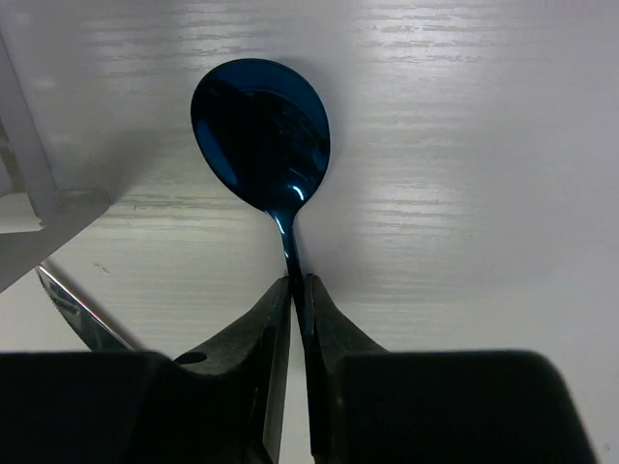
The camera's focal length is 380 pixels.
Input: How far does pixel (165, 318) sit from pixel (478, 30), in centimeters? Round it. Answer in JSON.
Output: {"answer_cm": 15}
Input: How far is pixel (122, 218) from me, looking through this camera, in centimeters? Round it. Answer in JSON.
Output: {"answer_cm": 14}
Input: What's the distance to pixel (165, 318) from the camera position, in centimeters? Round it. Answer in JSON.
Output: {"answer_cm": 16}
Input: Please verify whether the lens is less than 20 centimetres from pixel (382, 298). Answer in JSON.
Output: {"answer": true}
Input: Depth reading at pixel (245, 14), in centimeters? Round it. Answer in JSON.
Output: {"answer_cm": 11}
